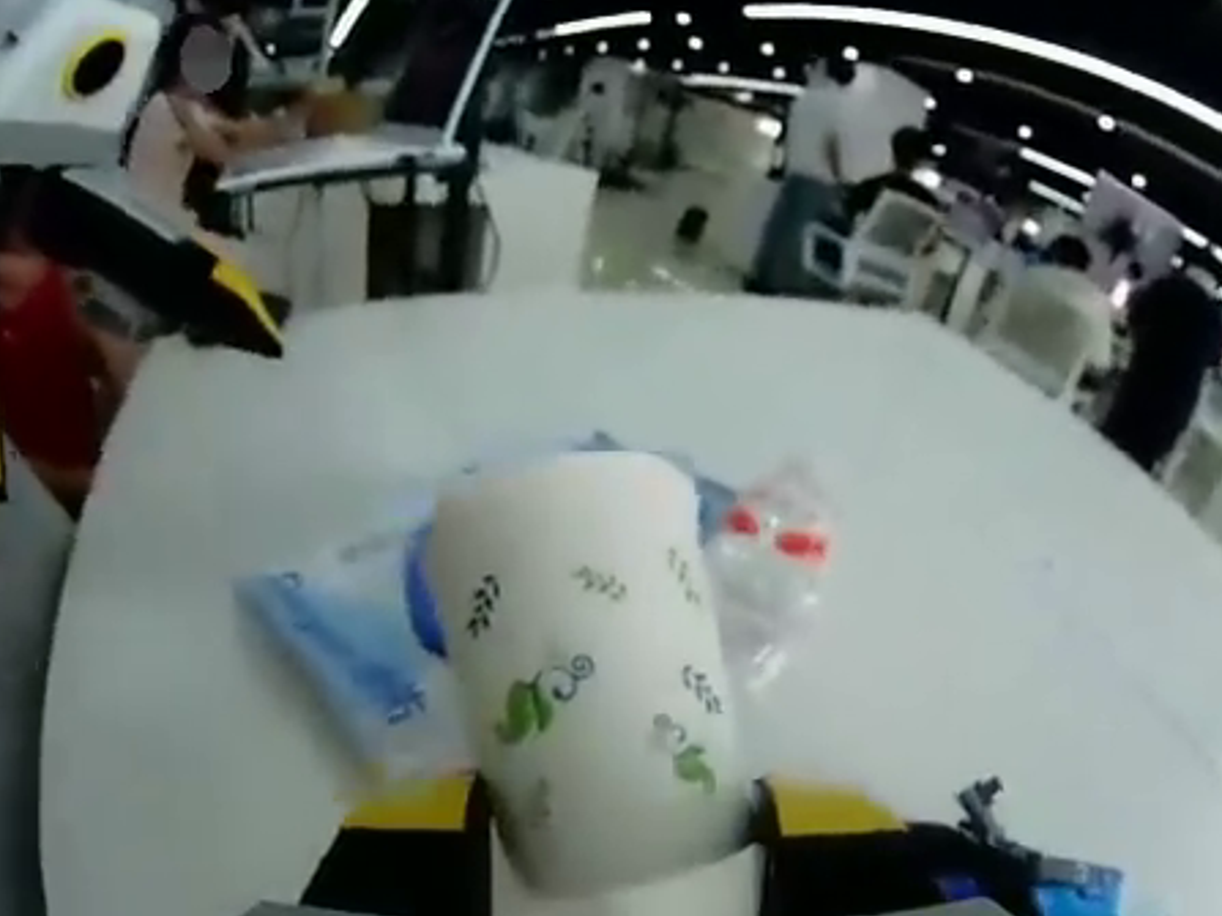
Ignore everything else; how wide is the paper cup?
49 millimetres
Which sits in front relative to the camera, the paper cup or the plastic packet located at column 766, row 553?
the paper cup
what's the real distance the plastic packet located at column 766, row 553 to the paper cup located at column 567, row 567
133 millimetres
